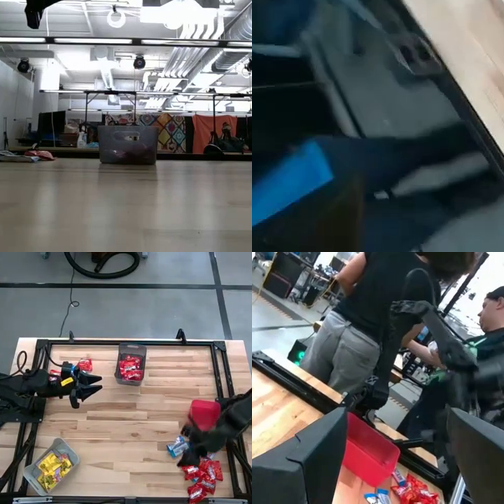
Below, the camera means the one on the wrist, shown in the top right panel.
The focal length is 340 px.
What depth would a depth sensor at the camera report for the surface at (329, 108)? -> Looks like 247 cm.
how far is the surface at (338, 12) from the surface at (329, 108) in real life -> I'd say 71 cm.
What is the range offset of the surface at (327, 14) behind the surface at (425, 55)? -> The surface at (327, 14) is farther by 187 cm.
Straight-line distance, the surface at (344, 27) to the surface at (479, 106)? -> 179 cm
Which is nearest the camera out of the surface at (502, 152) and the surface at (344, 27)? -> The surface at (502, 152) sits closer.
